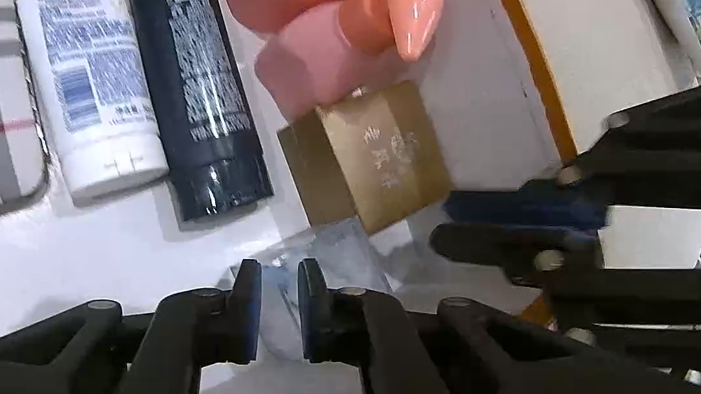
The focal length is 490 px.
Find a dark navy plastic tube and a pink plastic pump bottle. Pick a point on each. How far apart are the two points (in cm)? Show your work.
Dark navy plastic tube: at (194, 75), depth ≈ 18.8 cm
Pink plastic pump bottle: at (324, 55), depth ≈ 19.5 cm
Offset across the image ≈ 5.2 cm
Depth offset = 19.5 − 18.8 = 0.7 cm
Total distance = √(offset across the image² + depth offset²) = √(5.2² + 0.7²) = 5.2 cm
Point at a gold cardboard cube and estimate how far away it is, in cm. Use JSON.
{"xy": [369, 152], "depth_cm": 20.2}
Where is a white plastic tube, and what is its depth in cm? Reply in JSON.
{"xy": [91, 75], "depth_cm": 17.5}
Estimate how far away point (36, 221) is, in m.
0.176
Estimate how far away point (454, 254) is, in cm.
15.4
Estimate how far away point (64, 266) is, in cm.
17.8
